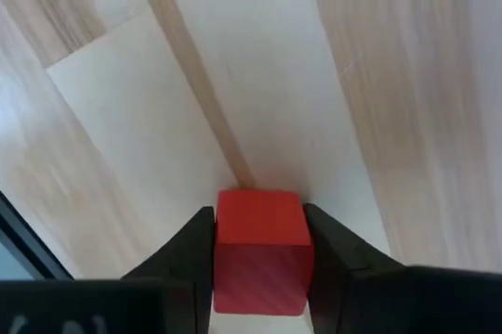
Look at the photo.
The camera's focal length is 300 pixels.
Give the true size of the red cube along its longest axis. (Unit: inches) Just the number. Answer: 1.6
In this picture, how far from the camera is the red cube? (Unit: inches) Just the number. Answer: 3.2
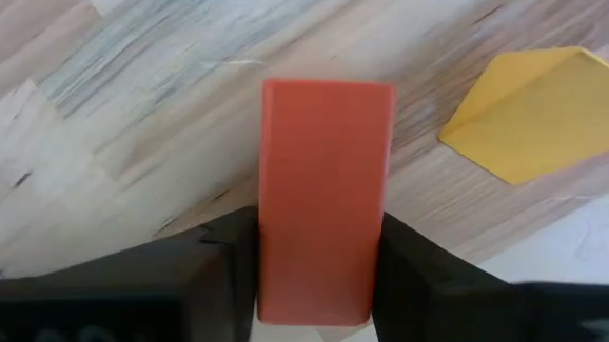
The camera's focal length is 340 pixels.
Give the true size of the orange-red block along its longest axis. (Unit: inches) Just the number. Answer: 2.5
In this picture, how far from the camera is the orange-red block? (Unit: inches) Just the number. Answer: 3.4
